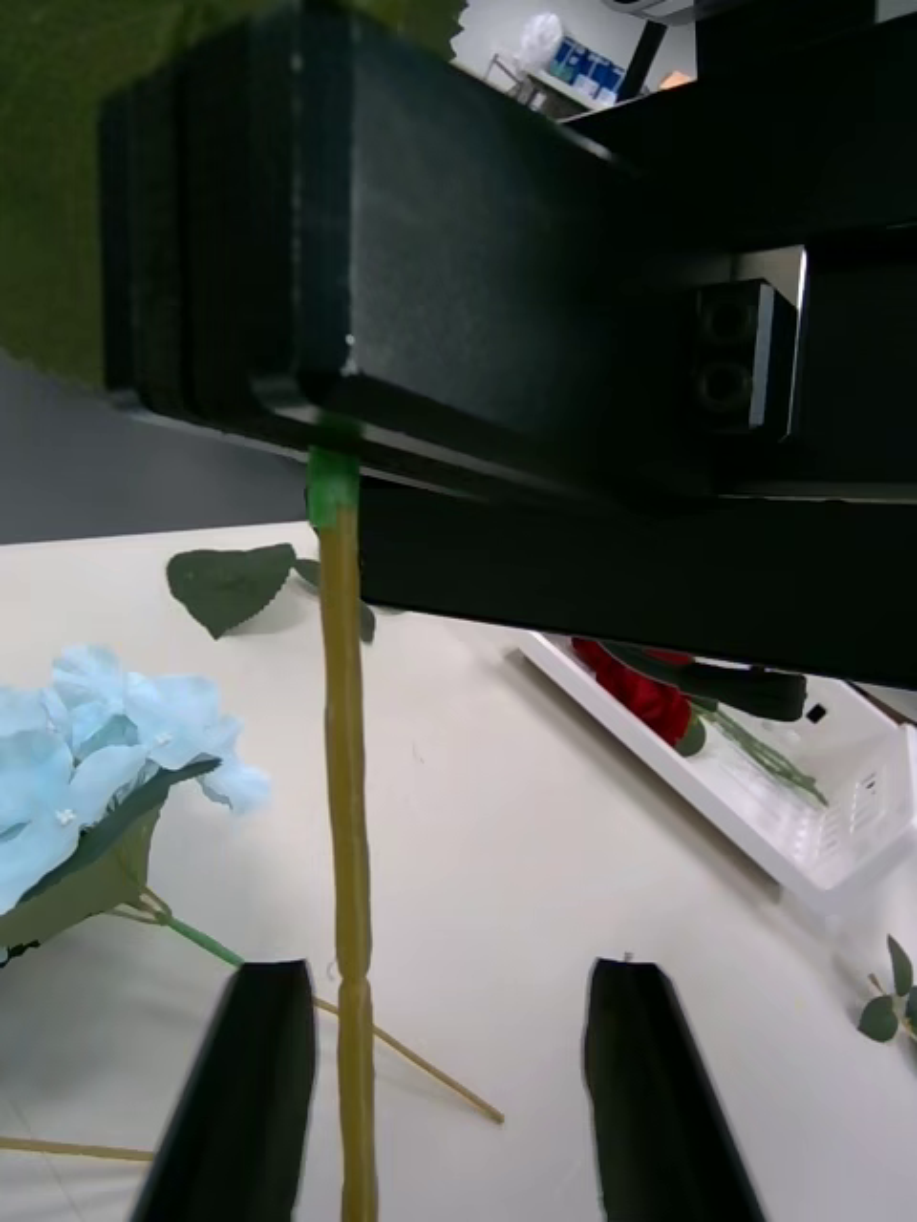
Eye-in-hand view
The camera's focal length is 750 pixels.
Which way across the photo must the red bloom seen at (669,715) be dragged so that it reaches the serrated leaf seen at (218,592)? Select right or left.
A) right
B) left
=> B) left
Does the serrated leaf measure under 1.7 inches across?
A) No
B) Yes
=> A) No
